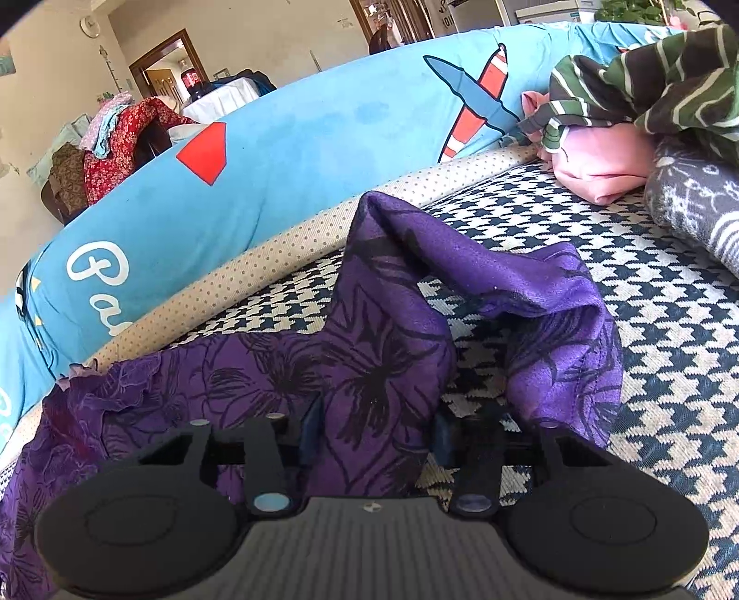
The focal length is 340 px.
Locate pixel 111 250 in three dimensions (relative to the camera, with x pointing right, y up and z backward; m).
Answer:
(-0.285, 0.076, -0.295)

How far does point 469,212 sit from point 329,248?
0.446ft

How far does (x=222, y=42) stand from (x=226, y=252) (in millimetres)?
4059

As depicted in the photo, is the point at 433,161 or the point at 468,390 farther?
the point at 433,161

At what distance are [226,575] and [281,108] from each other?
14.78 inches

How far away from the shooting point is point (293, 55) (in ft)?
9.519

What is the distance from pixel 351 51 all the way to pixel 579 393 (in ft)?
13.756

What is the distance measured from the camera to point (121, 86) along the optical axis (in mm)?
1712

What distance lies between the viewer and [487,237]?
254mm

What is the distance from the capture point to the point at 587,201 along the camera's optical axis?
0.241 meters

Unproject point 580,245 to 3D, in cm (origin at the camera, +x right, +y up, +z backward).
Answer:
(15.0, 5.3, -20.8)

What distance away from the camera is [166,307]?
1.013 feet

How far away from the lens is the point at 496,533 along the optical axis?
0.154 feet

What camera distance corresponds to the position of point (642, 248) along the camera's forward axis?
183 mm

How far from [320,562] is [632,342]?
18.1cm

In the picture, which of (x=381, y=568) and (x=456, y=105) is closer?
(x=381, y=568)

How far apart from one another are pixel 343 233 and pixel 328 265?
36 millimetres

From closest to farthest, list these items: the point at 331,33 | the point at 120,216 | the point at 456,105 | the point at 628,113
the point at 628,113 < the point at 120,216 < the point at 456,105 < the point at 331,33

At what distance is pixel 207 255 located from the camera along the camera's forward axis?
1.060ft

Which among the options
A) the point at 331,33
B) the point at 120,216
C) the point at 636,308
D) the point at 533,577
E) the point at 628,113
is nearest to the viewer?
the point at 533,577

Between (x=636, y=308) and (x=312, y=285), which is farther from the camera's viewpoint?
(x=312, y=285)

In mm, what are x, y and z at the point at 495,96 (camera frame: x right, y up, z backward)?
(154, 274, -337)

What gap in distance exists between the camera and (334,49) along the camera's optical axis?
294.0cm
